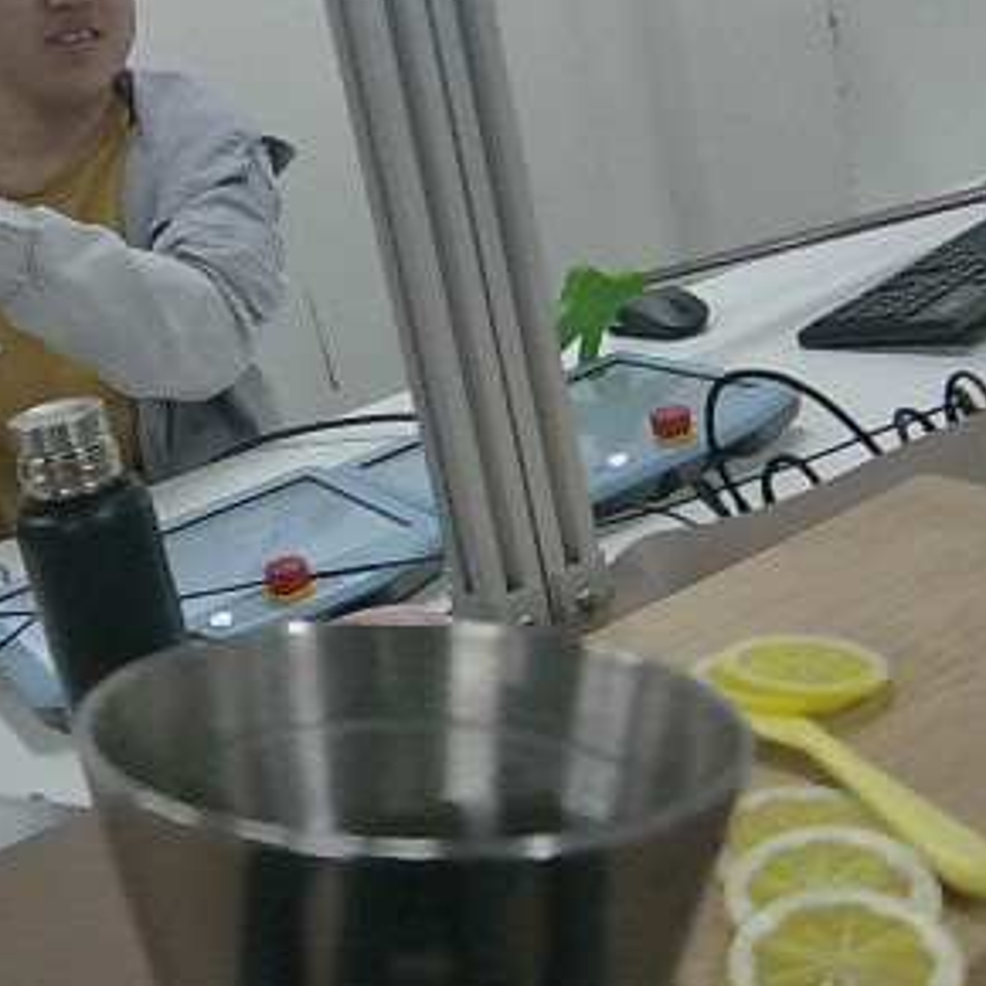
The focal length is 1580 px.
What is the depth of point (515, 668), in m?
0.274
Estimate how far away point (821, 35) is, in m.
2.427
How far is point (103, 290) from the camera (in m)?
1.256
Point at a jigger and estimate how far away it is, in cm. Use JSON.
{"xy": [416, 851], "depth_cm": 18.1}
